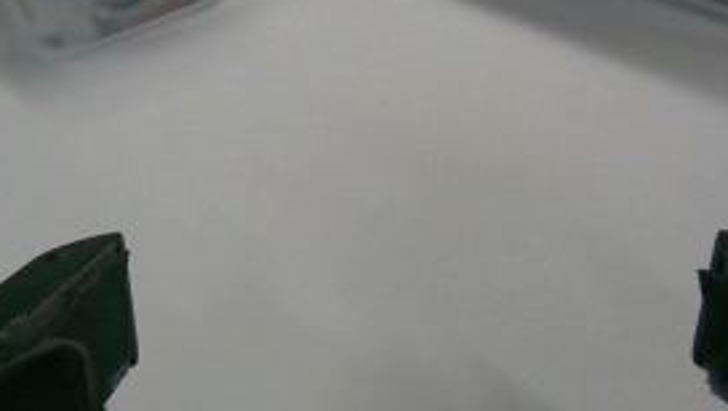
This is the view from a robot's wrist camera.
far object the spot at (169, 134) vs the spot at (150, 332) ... the spot at (169, 134)
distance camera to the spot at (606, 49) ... 208 mm
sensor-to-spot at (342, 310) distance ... 153 mm
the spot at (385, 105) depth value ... 199 mm
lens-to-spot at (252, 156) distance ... 189 mm
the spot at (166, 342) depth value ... 151 mm
